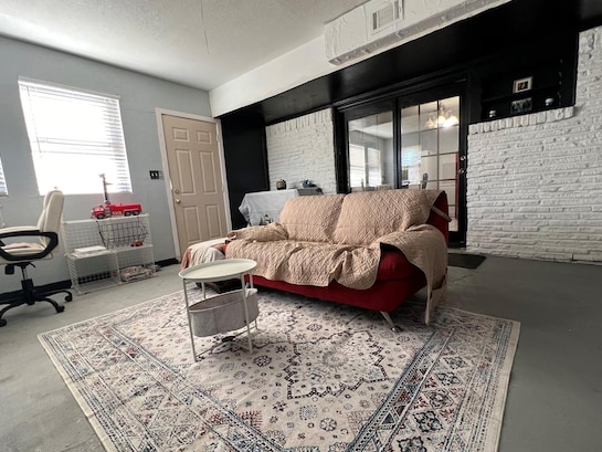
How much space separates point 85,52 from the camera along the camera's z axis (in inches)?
137

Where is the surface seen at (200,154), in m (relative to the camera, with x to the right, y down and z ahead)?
(-1.56, -1.12, 4.68)

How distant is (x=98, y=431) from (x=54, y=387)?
0.56m

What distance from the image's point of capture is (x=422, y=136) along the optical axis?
385cm

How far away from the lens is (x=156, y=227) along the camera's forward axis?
4.15 metres

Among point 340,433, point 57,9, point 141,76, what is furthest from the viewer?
point 141,76

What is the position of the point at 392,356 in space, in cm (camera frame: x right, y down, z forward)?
(48, 68, 142)

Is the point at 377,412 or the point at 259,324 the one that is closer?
the point at 377,412

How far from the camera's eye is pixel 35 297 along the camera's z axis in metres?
2.69

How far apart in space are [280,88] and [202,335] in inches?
131

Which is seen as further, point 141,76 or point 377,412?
point 141,76

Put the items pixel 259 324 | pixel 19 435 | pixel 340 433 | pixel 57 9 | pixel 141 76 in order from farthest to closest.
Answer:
pixel 141 76 → pixel 57 9 → pixel 259 324 → pixel 19 435 → pixel 340 433

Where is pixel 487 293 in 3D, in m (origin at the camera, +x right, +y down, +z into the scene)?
(1.48, 0.54, 2.13)

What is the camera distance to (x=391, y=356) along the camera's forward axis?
56.0 inches

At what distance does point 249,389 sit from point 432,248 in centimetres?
133

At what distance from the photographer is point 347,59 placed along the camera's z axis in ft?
9.96

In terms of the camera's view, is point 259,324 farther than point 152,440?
Yes

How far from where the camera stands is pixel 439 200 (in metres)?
2.24

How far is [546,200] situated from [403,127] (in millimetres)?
1960

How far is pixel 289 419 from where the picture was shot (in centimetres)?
108

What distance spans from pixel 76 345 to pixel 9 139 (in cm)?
250

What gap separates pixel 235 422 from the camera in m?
1.10

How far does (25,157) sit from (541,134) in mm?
5339
